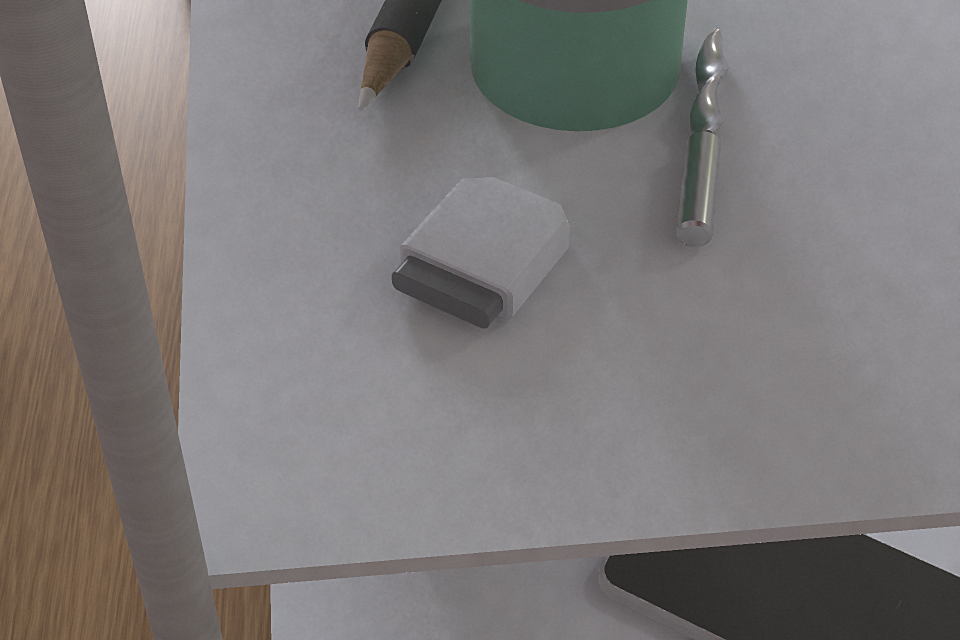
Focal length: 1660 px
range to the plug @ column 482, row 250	41.0 centimeters
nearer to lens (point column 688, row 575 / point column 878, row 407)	point column 878, row 407
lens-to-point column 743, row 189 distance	44.1 centimeters
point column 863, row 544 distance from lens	64.6 centimeters
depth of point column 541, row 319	40.9 centimeters
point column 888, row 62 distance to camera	47.7 centimeters
